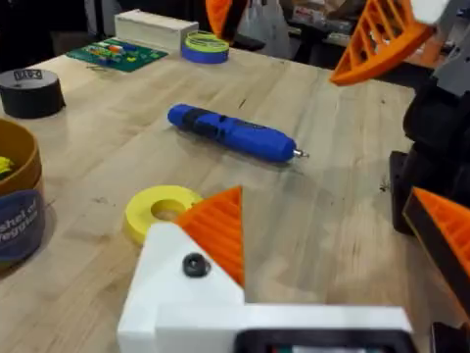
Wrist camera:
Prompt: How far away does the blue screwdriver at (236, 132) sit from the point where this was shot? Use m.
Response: Roughly 0.517 meters from the viewpoint.

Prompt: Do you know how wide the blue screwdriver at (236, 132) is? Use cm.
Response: About 4.6 centimeters, judging by the image.

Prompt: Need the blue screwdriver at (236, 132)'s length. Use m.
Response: It measures roughly 0.221 meters.

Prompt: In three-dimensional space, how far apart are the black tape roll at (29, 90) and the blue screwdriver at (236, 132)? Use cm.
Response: About 31.0 centimeters, straight-line.

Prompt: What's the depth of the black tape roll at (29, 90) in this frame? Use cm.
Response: The black tape roll at (29, 90) sits about 52.4 centimeters away.

